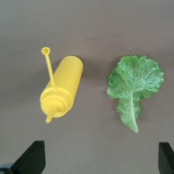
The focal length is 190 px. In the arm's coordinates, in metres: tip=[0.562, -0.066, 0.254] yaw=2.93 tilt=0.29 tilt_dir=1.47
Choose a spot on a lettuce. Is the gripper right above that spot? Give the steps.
Lettuce: at (134, 82)
Spot straight below the gripper: (105, 56)
Error right in the image ≈ 0.059 m
Error up in the image ≈ -0.054 m
Image right, in the arm's axes = (cos(yaw), sin(yaw)) = (cos(2.93), sin(2.93)) = (-0.978, 0.210)
Image up, in the arm's axes = (-sin(yaw), cos(yaw)) = (-0.210, -0.978)
Move = error right × image right + error up × image up = 0.059 × (-0.978, 0.210) + (-0.054) × (-0.210, -0.978) = (-0.046, 0.065) m
New position = tip + move = (0.562, -0.066) + (-0.046, 0.065) = (0.516, -0.001) m
Distance to move = √((-0.046)² + 0.065²) = 0.080 m
Lined up (within 0.02 m)? 0.080 ≥ 0.02, so no
